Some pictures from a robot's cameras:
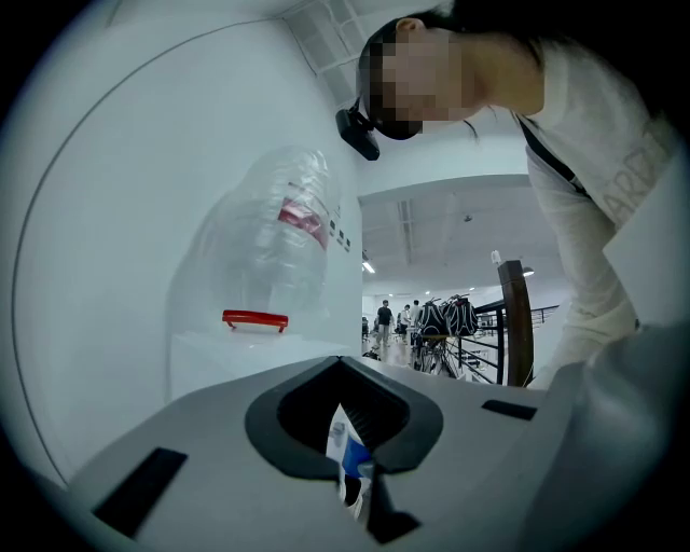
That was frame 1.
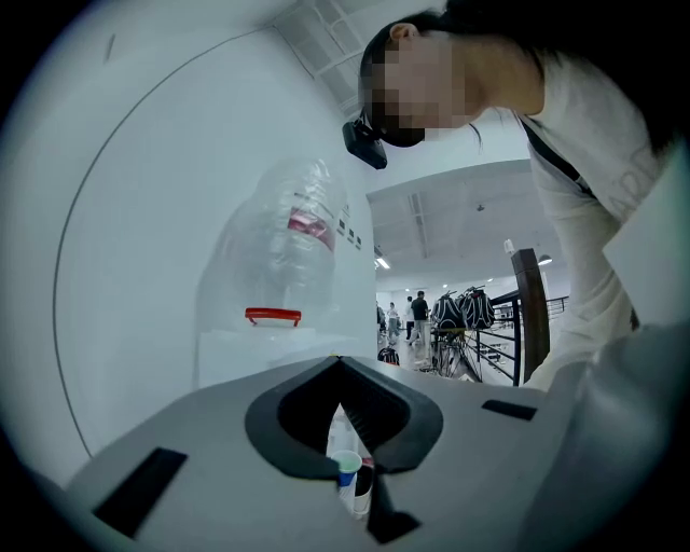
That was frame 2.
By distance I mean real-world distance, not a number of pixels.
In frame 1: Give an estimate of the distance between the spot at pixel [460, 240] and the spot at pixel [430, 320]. 3.40m.
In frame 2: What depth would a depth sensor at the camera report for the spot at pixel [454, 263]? 5.40m.
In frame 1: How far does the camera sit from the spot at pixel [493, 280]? 5.55m.
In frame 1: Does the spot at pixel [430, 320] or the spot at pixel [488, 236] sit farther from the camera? The spot at pixel [488, 236].
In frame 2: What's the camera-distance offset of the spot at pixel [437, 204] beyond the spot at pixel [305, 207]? 2.82m.
